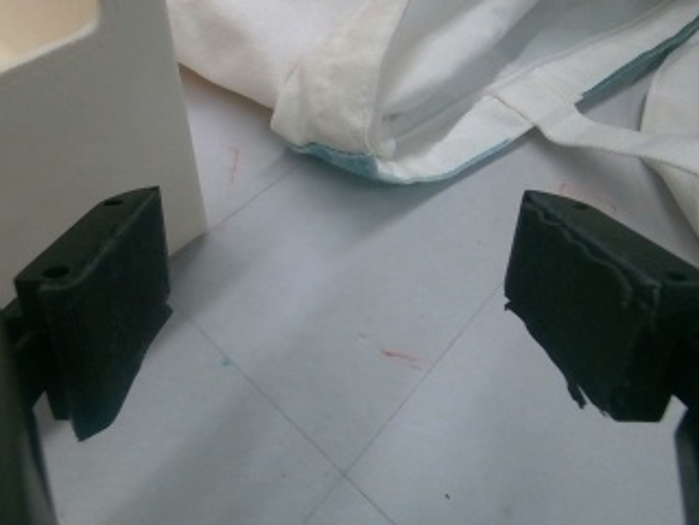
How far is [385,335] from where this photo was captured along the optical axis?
0.165m

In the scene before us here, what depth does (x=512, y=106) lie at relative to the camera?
0.728ft

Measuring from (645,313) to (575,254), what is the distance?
17 mm

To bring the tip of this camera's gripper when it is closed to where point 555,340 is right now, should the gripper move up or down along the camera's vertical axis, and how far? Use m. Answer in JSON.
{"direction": "down", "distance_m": 0.019}

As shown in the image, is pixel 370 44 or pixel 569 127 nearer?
pixel 370 44

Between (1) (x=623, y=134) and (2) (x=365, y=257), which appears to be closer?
(2) (x=365, y=257)

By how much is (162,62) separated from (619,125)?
214 millimetres

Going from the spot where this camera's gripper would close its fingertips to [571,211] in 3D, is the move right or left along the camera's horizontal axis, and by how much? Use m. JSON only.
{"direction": "right", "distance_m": 0.048}

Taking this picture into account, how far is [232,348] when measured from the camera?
15.4 centimetres

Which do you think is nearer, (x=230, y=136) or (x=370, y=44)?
(x=370, y=44)

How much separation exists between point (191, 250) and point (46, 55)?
91 mm

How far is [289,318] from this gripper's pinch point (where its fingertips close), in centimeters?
6.2

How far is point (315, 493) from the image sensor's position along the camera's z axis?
13.6 cm

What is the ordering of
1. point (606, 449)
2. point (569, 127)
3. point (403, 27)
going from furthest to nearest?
point (569, 127)
point (403, 27)
point (606, 449)

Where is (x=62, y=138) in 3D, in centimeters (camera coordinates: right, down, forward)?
(-6.5, -2.8, 10.2)

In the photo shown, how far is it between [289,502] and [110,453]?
0.054 meters

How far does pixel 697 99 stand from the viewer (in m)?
0.228

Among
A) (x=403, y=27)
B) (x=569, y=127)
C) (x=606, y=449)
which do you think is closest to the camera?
(x=606, y=449)

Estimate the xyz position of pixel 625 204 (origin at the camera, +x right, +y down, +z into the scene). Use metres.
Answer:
(0.116, -0.025, 0.211)

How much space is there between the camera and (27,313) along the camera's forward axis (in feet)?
0.227

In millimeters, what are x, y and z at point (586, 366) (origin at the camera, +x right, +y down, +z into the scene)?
(41, 18, 87)

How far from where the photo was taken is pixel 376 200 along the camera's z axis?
19.5cm

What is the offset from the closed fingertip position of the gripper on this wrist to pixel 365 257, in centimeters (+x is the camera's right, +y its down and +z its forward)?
(1.1, 0.3, 7.3)

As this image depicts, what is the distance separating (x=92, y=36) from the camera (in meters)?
0.093

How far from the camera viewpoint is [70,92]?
97 mm

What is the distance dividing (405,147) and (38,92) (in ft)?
0.453

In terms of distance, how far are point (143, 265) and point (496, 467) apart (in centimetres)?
11.9
